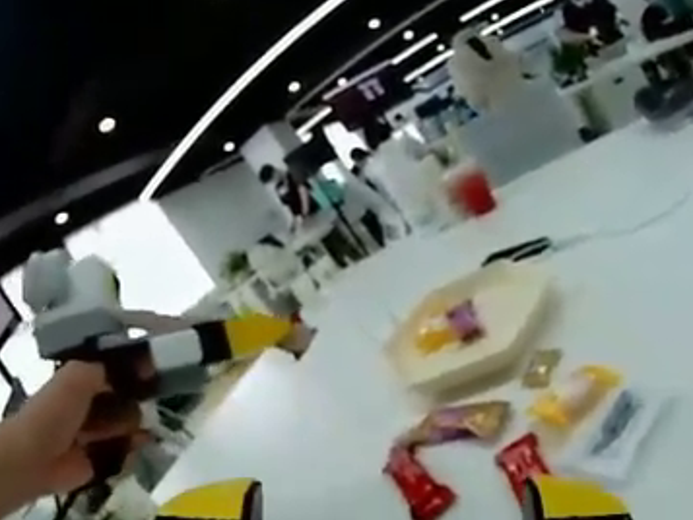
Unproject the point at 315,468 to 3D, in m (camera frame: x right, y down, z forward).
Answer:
(-0.039, 0.227, 0.410)

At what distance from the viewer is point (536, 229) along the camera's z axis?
2.006ft

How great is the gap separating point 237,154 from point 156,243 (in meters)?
1.674

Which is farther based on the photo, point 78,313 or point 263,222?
point 263,222

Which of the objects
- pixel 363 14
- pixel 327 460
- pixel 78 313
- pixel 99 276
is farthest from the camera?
pixel 363 14

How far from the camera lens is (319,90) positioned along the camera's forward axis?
5361mm

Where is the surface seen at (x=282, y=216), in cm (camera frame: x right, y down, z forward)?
(-92.2, -62.8, 584.4)

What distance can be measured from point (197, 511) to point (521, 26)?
6.241 m

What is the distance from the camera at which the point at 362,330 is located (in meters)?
0.715

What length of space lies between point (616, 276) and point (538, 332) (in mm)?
107

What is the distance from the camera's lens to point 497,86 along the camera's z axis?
2123mm

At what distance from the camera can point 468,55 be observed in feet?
6.990

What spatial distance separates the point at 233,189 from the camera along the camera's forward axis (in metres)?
5.653

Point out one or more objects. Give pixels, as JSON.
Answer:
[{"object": "container", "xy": [507, 319]}]

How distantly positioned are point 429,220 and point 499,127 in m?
0.786

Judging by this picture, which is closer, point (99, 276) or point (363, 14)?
point (99, 276)

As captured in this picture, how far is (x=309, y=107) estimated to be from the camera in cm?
544.4

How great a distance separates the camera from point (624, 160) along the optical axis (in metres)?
0.627
